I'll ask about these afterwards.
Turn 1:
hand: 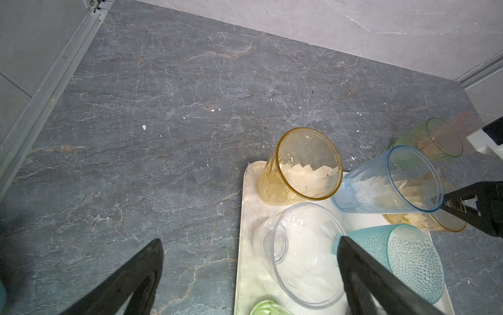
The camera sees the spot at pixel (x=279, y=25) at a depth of 19.7 inches.
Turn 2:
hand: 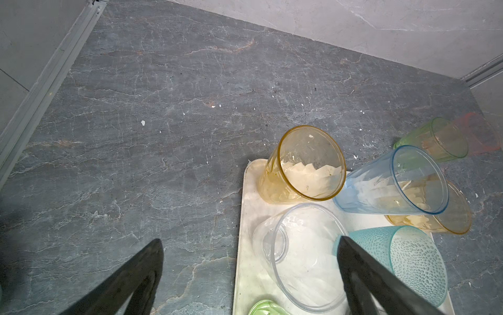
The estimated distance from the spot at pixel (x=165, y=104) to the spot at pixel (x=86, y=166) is 6.2 inches.
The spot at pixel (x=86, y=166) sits 10.9 inches from the camera.
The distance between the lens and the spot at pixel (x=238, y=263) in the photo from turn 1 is 10.6 inches.
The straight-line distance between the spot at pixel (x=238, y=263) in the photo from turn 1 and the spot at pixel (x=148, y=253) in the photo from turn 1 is 8.7 inches.
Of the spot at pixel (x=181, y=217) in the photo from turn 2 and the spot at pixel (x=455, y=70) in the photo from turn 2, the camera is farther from the spot at pixel (x=455, y=70) in the photo from turn 2.
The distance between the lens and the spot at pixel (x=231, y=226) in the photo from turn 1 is 11.5 inches.
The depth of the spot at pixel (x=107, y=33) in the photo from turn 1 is 15.2 inches.
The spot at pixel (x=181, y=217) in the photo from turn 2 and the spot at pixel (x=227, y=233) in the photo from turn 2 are 3.0 inches apart.
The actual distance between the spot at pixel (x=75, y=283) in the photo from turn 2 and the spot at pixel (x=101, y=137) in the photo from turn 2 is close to 7.6 inches.
